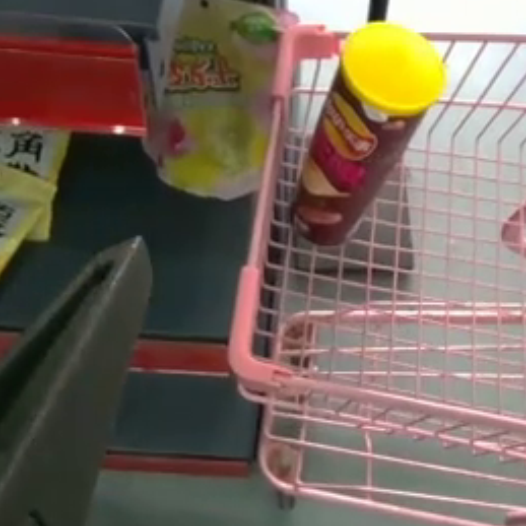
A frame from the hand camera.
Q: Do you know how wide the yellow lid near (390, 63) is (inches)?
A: 2.7 in.
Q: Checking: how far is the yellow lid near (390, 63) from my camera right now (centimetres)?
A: 42.2 cm.
